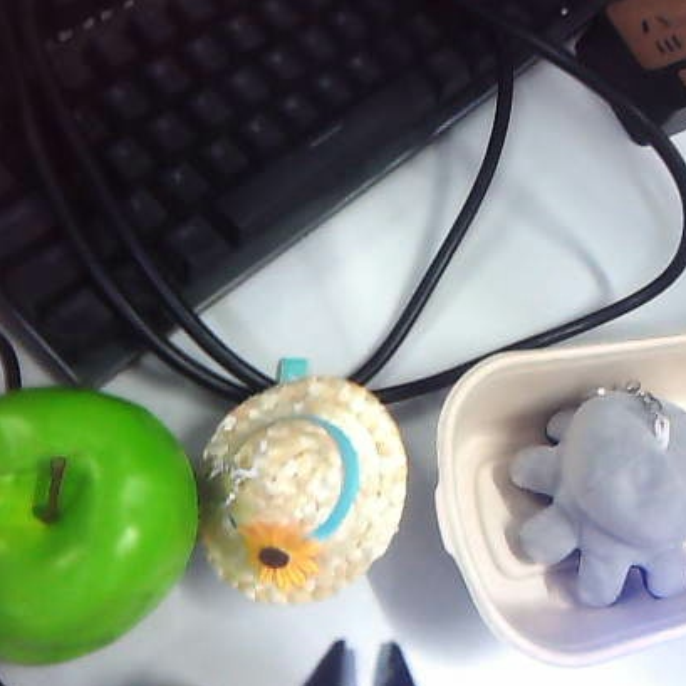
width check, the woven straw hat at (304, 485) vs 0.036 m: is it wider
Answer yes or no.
yes
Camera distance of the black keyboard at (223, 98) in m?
0.301
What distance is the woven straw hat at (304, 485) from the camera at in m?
0.232
